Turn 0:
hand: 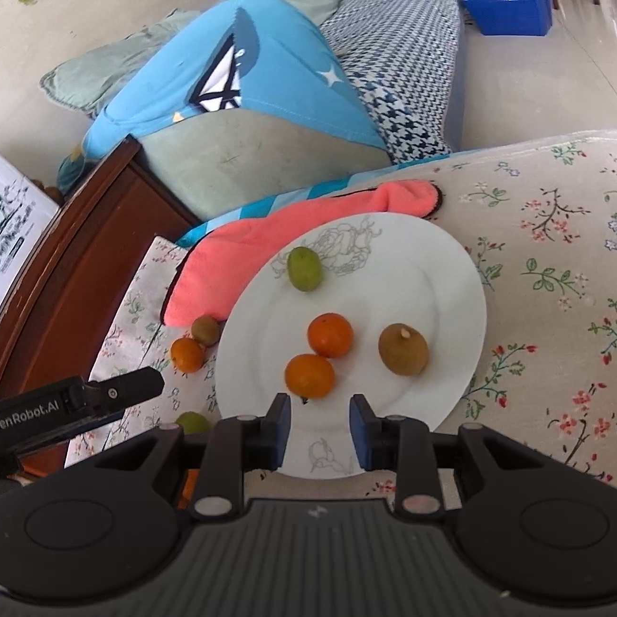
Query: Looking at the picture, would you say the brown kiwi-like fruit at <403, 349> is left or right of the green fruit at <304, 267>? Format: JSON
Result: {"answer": "right"}
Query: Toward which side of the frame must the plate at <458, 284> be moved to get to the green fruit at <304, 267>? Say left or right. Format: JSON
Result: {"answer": "left"}
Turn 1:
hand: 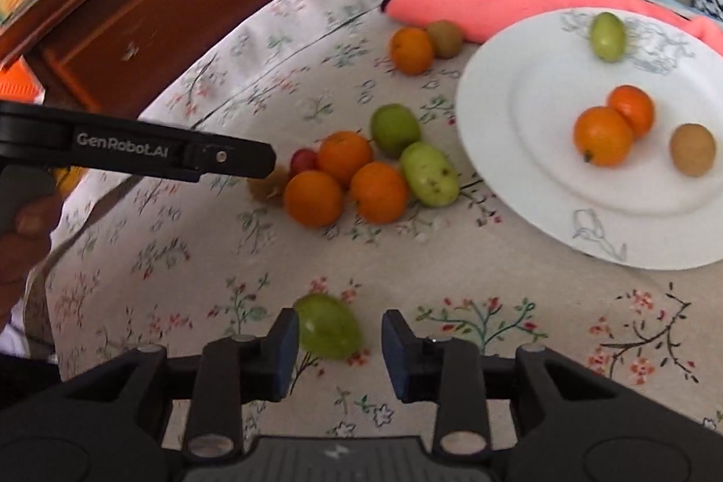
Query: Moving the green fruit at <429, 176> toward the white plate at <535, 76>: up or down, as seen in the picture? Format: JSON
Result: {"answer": "up"}
